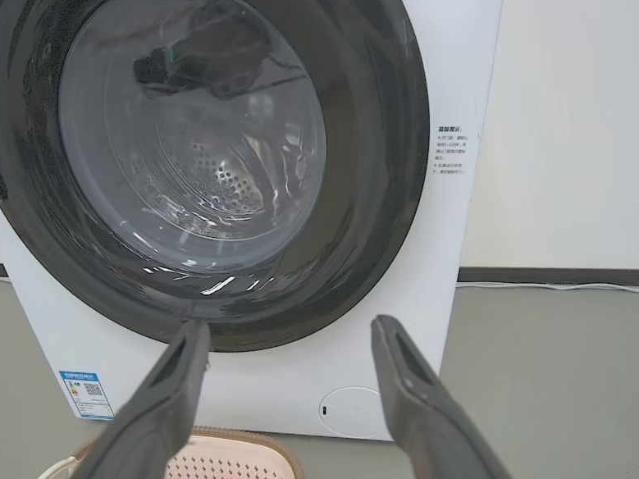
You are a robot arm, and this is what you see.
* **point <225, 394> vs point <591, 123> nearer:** point <225, 394>
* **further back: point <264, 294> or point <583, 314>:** point <583, 314>
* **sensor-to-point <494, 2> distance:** 0.410 m
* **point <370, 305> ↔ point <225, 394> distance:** 0.311 m
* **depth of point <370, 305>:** 0.562 m
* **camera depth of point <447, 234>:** 0.508 m
